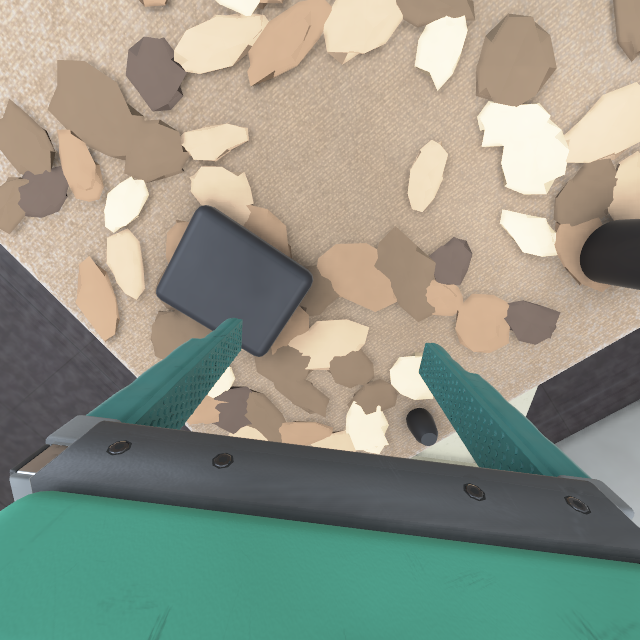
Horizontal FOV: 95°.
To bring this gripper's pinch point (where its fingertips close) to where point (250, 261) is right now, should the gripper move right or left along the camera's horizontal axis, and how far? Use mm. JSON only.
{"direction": "left", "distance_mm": 70}

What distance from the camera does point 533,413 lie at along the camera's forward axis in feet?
3.825

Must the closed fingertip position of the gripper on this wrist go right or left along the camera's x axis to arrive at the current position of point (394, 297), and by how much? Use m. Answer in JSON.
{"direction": "right", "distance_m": 0.065}

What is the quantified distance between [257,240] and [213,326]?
90 millimetres

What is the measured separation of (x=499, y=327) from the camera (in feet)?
0.966

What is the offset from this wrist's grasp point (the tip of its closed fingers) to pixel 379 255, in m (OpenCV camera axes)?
(0.048, -0.080, 0.069)

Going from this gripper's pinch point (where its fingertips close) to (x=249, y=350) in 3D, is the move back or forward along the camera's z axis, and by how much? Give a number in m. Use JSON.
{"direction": "forward", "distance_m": 0.073}

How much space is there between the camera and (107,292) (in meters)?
0.291

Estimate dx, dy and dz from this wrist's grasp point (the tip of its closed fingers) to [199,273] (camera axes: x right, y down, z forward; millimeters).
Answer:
(-116, -60, 51)

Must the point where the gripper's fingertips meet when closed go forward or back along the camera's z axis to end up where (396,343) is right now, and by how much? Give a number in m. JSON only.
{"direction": "forward", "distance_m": 0.097}

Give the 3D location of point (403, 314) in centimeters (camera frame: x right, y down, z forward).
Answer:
(8.5, -0.6, 29.5)

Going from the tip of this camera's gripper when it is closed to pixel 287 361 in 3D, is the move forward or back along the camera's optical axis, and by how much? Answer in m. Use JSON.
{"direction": "forward", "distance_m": 0.101}

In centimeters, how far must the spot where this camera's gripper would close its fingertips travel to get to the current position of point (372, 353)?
11.2

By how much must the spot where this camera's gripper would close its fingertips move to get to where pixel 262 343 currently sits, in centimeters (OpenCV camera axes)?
(-6.3, 0.4, 6.9)

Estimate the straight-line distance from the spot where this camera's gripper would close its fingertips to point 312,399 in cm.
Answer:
13.4

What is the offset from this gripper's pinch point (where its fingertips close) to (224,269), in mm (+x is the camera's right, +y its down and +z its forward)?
(-93, -64, 50)

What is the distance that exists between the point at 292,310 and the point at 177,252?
11.3 centimetres

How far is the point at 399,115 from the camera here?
0.806ft

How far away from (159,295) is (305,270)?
0.136m

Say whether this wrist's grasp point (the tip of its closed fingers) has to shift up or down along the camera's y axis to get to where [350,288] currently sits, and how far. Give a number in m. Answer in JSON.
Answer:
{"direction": "up", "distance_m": 0.050}
